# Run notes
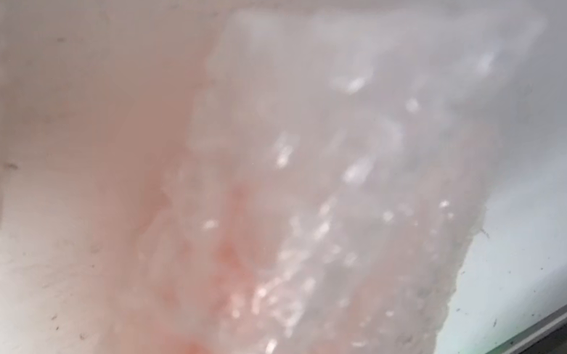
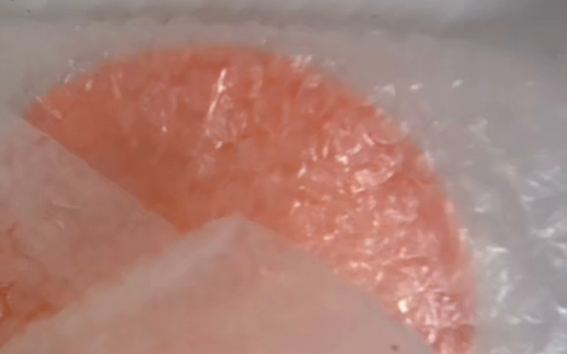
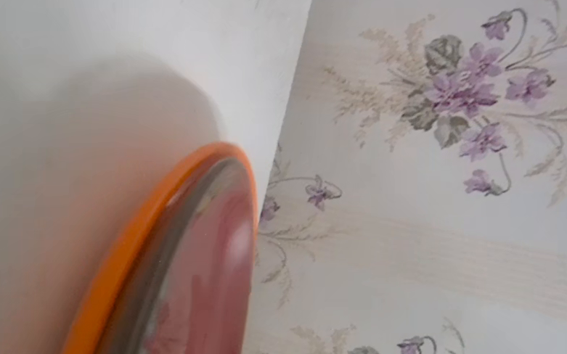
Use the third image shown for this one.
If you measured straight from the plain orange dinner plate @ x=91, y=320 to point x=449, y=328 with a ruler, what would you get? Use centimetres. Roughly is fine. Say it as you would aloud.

thirty-three centimetres

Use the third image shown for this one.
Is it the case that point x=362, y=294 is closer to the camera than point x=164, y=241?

no

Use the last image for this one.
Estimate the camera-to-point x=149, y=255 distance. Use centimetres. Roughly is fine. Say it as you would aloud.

ten centimetres

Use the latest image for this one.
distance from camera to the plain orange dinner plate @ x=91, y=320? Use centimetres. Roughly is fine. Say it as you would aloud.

nine centimetres

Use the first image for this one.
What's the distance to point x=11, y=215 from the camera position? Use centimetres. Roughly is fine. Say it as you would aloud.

ten centimetres

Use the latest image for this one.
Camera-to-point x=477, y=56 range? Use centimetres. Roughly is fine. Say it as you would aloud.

thirty-eight centimetres

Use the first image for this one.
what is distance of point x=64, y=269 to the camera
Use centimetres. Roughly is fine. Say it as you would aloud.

twelve centimetres

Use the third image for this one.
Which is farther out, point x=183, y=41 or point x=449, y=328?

point x=449, y=328

